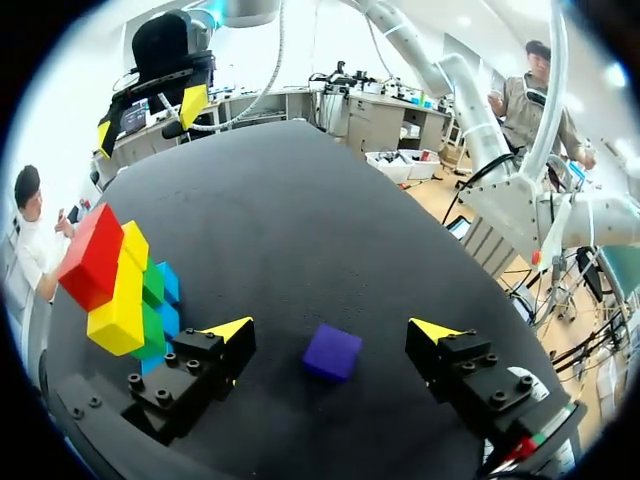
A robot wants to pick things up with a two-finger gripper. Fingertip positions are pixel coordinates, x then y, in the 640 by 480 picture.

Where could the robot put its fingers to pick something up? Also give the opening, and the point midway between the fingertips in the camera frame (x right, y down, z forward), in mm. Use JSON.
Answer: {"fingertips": [[297, 344], [364, 371]], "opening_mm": 54, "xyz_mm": [1, 83, 138]}

